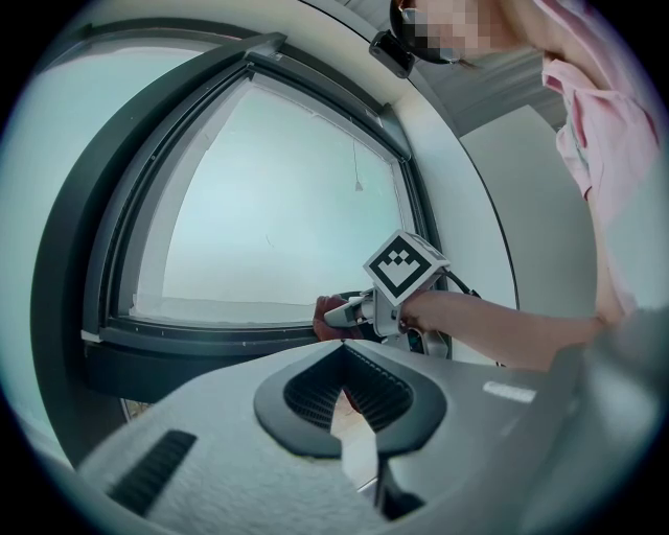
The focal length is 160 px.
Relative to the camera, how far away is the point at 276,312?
280 mm

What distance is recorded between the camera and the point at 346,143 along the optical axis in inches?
22.19

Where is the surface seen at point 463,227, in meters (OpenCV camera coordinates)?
(0.519, -0.159, 0.542)

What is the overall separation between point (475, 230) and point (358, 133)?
2.087ft

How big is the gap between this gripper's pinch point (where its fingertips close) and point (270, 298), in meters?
0.22

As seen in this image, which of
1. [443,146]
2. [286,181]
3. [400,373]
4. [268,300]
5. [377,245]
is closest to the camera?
[400,373]

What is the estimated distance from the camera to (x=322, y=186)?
0.43 m

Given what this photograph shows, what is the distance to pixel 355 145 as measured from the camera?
0.60 metres

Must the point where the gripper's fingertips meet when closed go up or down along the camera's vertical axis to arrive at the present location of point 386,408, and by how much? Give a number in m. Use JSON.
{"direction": "down", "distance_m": 0.023}

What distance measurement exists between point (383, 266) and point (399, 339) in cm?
9.7

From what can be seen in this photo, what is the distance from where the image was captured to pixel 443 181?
618mm

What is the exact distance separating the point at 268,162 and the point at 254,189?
99mm

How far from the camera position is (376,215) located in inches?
22.04

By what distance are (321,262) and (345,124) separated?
0.60 m

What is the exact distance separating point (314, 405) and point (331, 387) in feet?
0.06

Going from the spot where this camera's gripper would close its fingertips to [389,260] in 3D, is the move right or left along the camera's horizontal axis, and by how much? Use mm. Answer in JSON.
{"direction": "right", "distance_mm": 49}

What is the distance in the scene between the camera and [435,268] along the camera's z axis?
5.59 inches

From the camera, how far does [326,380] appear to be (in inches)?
3.27

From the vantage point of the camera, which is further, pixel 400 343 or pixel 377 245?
pixel 377 245

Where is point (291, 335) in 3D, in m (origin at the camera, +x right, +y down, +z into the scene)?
(-0.074, 0.112, 0.233)

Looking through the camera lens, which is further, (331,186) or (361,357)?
(331,186)

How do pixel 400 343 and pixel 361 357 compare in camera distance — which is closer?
pixel 361 357

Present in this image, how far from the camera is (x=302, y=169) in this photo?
1.311 ft

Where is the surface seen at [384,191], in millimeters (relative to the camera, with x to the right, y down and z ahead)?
(205, -327, 645)

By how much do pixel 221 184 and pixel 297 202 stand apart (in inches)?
6.94

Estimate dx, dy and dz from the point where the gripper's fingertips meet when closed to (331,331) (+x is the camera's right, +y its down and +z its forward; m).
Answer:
(-0.017, 0.050, 0.125)

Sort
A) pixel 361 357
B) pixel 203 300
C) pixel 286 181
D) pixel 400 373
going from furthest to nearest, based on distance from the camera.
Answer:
pixel 286 181 → pixel 203 300 → pixel 361 357 → pixel 400 373
